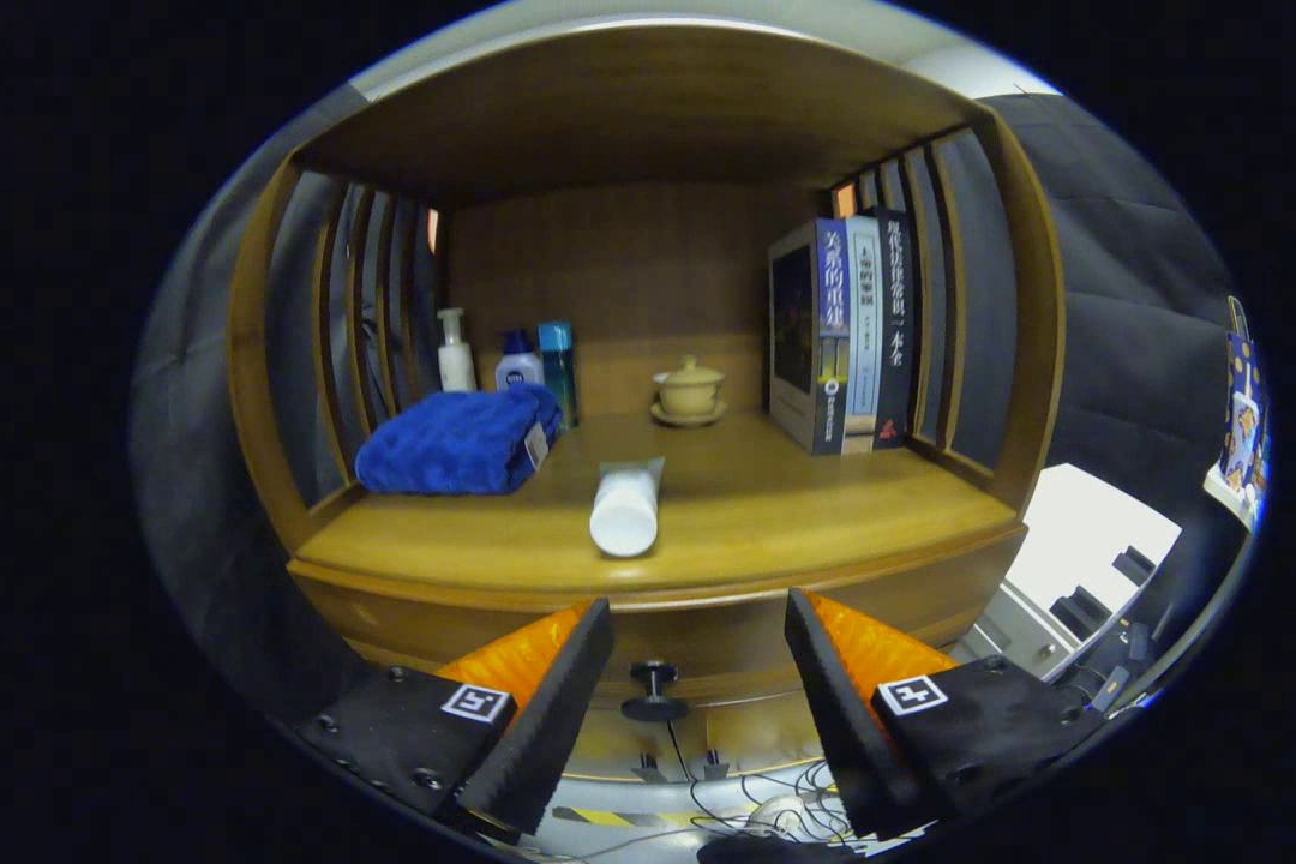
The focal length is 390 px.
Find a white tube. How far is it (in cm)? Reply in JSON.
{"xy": [625, 507], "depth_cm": 20.8}
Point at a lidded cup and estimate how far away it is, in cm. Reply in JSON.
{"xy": [689, 390], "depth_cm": 43.8}
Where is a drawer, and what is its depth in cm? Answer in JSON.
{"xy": [705, 654], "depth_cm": 20.0}
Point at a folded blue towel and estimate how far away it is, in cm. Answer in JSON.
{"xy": [460, 441], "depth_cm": 28.6}
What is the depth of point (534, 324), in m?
0.484
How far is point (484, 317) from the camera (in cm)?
46.6
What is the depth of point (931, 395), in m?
0.327
